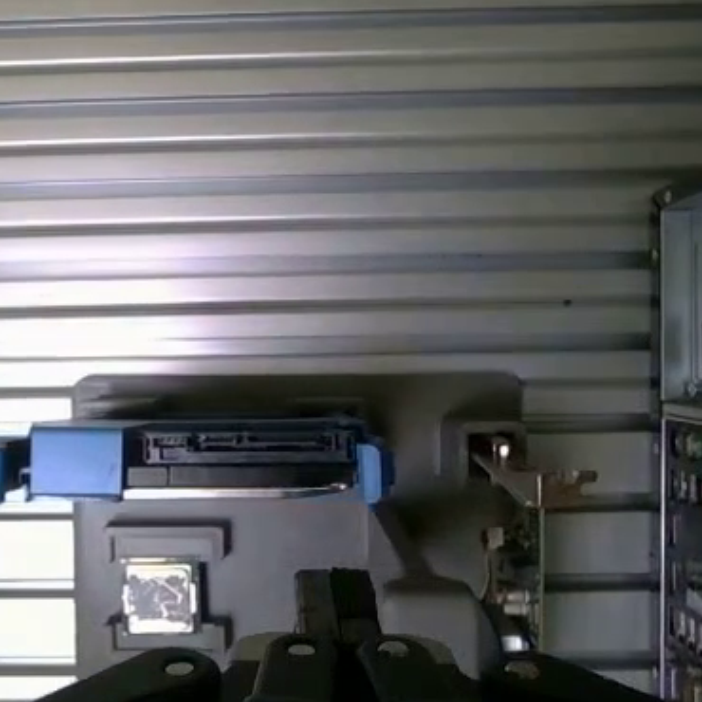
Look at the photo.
Teleop here, how wide is the silver processor chip at (158, 587) so I can set the jaws, in inches? Answer: 1.4
